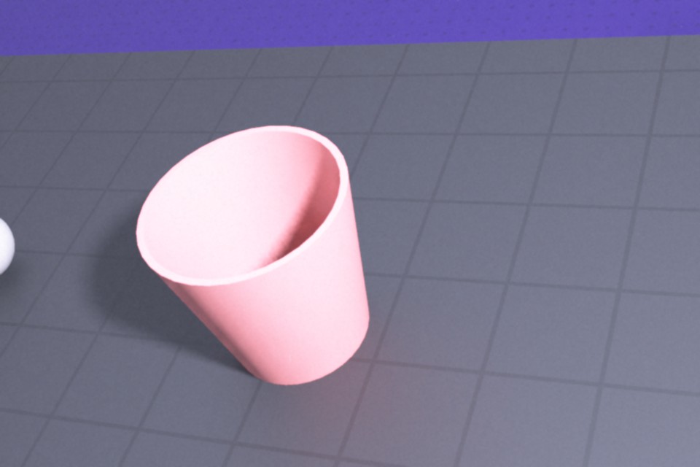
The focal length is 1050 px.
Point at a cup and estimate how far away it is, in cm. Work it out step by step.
Location: (252, 228)
Opposite edges: (193, 153), (364, 335)
Size in pixels = sqrt((364 - 193)**2 + (335 - 153)**2) = 250 px
Real size ~ 10.9 cm
Distance from the camera = focal length * real size / size in pixels = 1050 * 10.9 / 250 = 45.8 cm
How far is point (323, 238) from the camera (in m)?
0.40
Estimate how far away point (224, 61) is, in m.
0.65
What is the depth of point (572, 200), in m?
0.49
